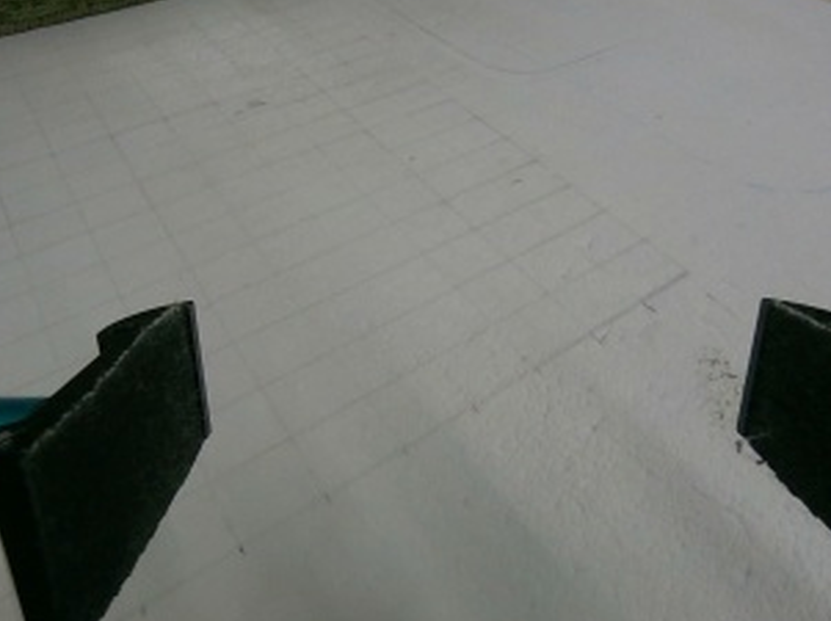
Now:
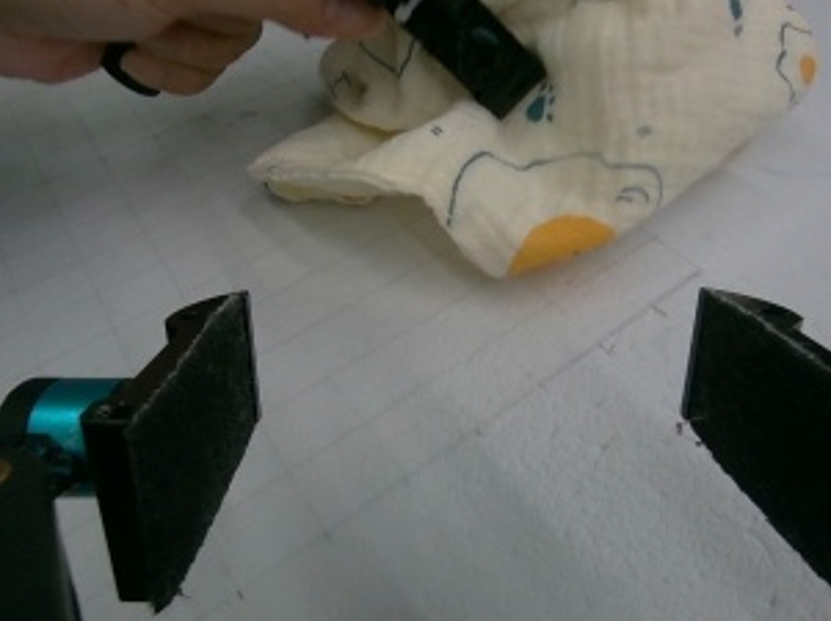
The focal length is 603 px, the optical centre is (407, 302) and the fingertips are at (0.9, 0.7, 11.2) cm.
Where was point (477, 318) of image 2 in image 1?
[477, 302]
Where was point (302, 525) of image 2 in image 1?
[304, 487]
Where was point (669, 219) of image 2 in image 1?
[658, 223]
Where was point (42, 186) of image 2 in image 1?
[50, 158]
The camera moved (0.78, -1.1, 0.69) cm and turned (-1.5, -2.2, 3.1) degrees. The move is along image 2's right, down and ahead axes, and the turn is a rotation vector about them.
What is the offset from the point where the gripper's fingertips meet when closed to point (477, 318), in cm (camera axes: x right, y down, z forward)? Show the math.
In image 1: (477, 302)
Lens distortion: small
Without the rotation = (477, 302) rotated by (1.5, 2.2, -3.1) degrees = (500, 282)
Shift in y = 282 - 318 = -36 px
Pixels from centre = 282 - 302 = -20 px
Depth = (focal length × move down - pixels from centre × move ahead) / shift = (603 × (-1.1) - (-20) × 0.69) / (-36) = (-663.3 - (-13.8)) / (-36) = -649.5 / (-36) = 18.0 cm
Right of the camera = (x - centre x) × depth / focal length = (477 - 407) × 18.0 / 603 = 2.1 cm
Down from the camera = (y - centre y) × depth / focal length = (318 - 302) × 18.0 / 603 = 0.5 cm
Offset = (right, down, depth) - fingertips = (2.1, 0.5, 18.0) - (0.9, 0.7, 11.2) = (1.2, -0.2, 6.8) cm
Would closing now pinch that exact spot? no
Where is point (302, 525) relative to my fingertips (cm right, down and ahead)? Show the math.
In image 1: (304, 487)
Lens distortion: small
Without the rotation = (304, 487) rotated by (1.5, 2.2, -3.1) degrees = (338, 474)
Shift in y = 474 - 525 = -51 px
Pixels from centre = 474 - 302 = 172 px
Depth = (focal length × move down - pixels from centre × move ahead) / shift = (603 × (-1.1) - 172 × 0.69) / (-51) = (-663.3 - 118.68) / (-51) = -781.98 / (-51) = 15.3 cm
Right of the camera = (x - centre x) × depth / focal length = (302 - 407) × 15.3 / 603 = -2.7 cm
Down from the camera = (y - centre y) × depth / focal length = (525 - 302) × 15.3 / 603 = 5.7 cm
Offset = (right, down, depth) - fingertips = (-2.7, 5.7, 15.3) - (0.9, 0.7, 11.2) = (-3.6, 5.0, 4.1) cm
Would closing now pinch that exact spot? no
